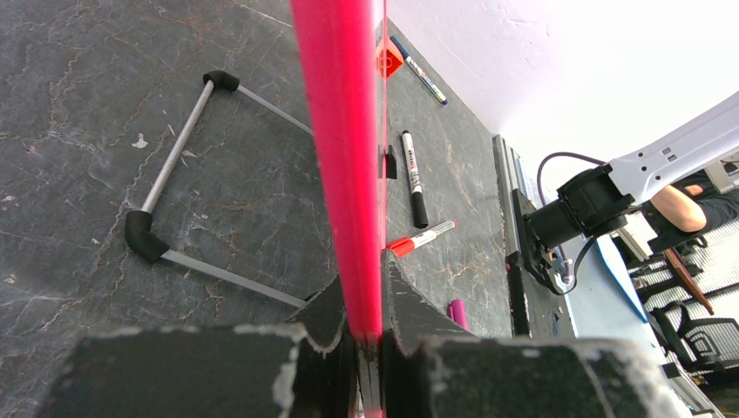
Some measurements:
Compute the lateral displacement of the marker @ x=416, y=196 from the center of the fingertips.
Right 4.5 cm.
how far ahead of the gripper tips is the marker @ x=416, y=196 along its axis
17.3 cm.
